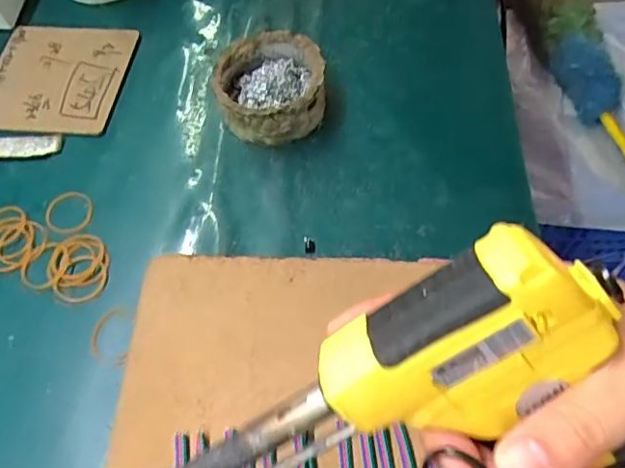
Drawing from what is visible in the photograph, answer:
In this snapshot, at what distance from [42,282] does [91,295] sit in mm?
34

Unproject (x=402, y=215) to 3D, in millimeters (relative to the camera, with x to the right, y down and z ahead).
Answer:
(61, -12, 360)

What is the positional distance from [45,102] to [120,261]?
16.8 centimetres

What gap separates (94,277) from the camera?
0.361 m

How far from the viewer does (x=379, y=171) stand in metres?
0.384

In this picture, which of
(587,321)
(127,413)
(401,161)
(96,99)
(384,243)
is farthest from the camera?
(96,99)

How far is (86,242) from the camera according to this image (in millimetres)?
374

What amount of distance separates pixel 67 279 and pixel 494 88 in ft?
1.127

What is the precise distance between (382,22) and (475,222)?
202mm

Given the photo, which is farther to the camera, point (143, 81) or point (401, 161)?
point (143, 81)

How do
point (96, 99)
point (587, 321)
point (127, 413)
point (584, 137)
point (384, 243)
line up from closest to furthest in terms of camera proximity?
point (587, 321)
point (127, 413)
point (384, 243)
point (96, 99)
point (584, 137)

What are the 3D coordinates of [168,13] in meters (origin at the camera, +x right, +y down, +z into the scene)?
(-0.133, -0.204, 0.497)

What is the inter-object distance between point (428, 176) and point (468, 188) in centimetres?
3.0

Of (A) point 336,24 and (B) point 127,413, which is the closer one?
(B) point 127,413

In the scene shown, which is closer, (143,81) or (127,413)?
(127,413)

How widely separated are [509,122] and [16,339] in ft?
1.217

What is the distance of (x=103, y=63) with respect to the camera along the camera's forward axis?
1.521ft

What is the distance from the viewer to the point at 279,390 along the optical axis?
0.974 ft

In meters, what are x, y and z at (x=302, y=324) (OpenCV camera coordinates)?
(-0.006, 0.053, 0.317)

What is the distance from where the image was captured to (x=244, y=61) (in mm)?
428

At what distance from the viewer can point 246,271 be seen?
33.5 cm

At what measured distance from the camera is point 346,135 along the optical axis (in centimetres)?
41.7

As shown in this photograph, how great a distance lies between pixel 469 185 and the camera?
371mm
